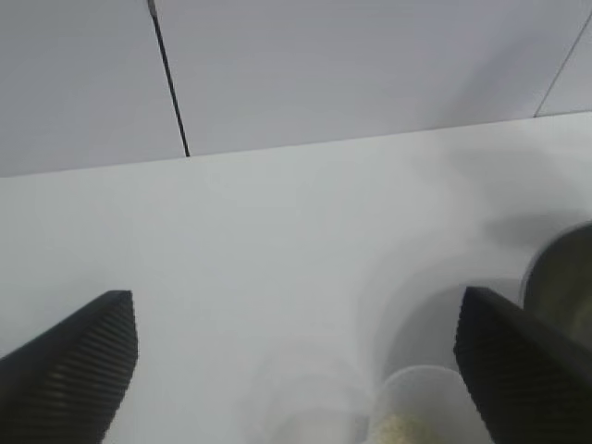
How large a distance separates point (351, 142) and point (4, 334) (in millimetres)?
349

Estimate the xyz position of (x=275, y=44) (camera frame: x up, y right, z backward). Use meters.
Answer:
(0.136, -0.022, -0.394)

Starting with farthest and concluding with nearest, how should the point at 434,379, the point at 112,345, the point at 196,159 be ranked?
1. the point at 196,159
2. the point at 434,379
3. the point at 112,345

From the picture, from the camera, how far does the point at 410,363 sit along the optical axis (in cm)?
34.4

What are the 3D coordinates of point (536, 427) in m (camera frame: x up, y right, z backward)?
(-0.040, 0.043, -0.089)

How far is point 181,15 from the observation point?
0.356 m

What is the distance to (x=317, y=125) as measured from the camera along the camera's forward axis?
47.6 centimetres

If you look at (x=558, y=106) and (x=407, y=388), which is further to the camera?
(x=558, y=106)

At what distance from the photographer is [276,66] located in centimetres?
41.0

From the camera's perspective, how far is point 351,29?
0.399m

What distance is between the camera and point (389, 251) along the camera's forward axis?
0.412 m

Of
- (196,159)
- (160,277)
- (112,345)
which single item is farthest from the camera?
(196,159)

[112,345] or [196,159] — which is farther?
[196,159]

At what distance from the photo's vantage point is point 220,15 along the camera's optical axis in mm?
363

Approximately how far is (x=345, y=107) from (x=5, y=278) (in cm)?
32.9

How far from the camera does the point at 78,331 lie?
3.78 inches

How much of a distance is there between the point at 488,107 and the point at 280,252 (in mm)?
284

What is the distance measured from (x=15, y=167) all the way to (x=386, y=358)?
368 millimetres

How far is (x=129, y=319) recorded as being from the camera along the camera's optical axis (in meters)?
0.119

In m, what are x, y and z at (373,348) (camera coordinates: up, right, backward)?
(-0.102, 0.052, -0.351)

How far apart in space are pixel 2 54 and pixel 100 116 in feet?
0.273

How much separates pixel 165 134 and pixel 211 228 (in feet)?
0.333

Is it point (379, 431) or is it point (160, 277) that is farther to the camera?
point (160, 277)
